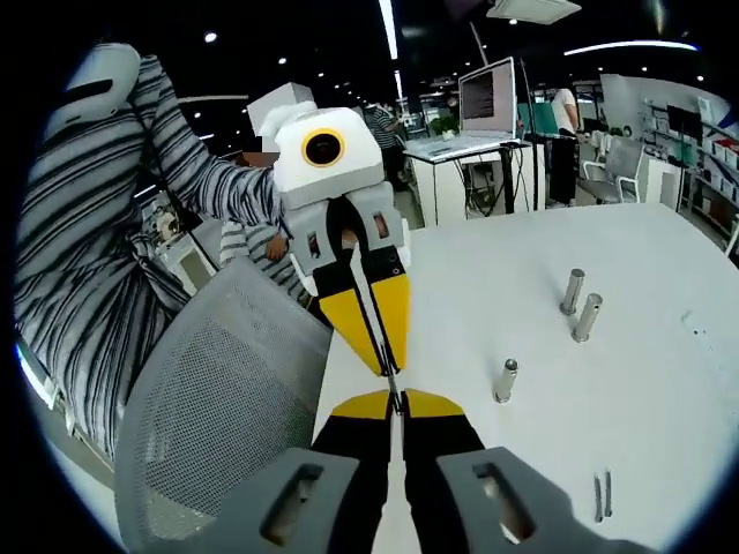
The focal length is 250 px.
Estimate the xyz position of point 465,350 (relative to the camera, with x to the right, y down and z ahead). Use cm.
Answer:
(9.8, 8.1, 27.5)

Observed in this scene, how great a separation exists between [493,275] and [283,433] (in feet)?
1.273

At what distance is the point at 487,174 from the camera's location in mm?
2265

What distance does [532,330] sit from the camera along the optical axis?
0.873 ft

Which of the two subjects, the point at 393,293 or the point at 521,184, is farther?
the point at 521,184

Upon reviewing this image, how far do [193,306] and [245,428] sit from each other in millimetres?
165

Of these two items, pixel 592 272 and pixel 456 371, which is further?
pixel 592 272

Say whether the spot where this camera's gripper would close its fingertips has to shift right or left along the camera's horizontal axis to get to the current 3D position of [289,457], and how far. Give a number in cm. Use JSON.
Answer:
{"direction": "left", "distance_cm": 3.0}

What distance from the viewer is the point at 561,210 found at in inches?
19.82

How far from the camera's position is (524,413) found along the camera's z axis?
0.620 feet

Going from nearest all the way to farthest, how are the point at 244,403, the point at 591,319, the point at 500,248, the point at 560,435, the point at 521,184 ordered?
the point at 560,435, the point at 591,319, the point at 244,403, the point at 500,248, the point at 521,184

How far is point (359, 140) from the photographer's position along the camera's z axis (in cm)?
13.6

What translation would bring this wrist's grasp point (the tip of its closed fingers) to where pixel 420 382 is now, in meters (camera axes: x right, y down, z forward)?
(0.036, 0.050, 0.130)

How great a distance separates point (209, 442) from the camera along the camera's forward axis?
17.4cm

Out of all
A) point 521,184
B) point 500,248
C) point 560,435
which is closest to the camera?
point 560,435

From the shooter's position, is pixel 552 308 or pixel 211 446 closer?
pixel 211 446

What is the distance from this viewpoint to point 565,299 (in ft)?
0.868

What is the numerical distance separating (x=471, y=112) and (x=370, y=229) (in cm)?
77.6

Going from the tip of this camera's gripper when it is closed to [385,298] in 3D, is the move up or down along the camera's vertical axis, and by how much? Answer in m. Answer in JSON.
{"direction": "up", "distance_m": 0.054}

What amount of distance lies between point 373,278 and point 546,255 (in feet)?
1.286

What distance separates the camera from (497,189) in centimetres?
208.8

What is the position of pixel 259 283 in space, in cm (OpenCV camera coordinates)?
(-18.9, 0.1, 33.5)

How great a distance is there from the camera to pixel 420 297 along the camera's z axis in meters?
0.372

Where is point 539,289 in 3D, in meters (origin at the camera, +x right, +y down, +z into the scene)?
(0.236, 0.010, 0.319)

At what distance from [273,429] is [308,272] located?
23.4 cm

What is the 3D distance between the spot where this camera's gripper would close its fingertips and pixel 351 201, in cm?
13.0

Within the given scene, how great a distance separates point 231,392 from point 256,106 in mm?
4684
